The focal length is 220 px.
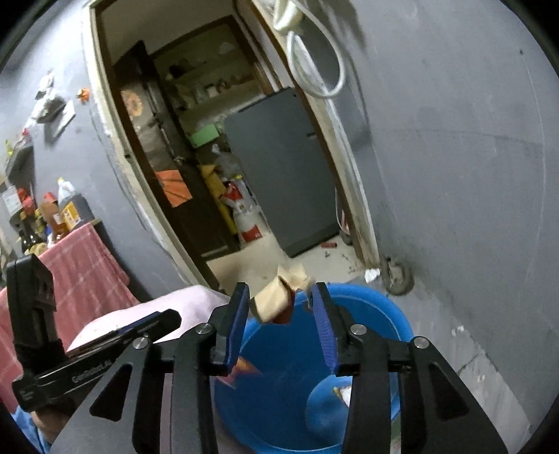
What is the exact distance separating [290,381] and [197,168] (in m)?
1.50

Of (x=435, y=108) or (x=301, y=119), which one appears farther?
(x=301, y=119)

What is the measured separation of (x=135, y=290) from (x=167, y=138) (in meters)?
1.09

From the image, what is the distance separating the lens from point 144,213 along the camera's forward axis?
681mm

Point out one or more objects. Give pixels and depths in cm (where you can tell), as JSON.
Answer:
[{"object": "bucket", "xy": [391, 314], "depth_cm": 23.0}, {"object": "red cloth", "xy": [80, 265]}]

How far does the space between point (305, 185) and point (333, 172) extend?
30.5 centimetres

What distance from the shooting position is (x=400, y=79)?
1.138ft

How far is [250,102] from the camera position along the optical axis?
65.41 inches

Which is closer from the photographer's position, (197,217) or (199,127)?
(197,217)

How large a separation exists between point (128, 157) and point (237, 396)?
31.42 inches

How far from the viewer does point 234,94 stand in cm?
161.1

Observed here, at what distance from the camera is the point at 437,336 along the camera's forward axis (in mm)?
496

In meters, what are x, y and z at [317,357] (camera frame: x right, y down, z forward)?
(0.086, 0.265, 0.396)

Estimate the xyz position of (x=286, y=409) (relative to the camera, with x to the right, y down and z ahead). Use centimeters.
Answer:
(1.9, 35.4, 32.1)

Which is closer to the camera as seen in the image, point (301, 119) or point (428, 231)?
point (428, 231)

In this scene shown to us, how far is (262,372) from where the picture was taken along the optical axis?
0.32m

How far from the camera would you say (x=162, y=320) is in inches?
5.54

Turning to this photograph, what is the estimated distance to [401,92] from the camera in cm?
37.3
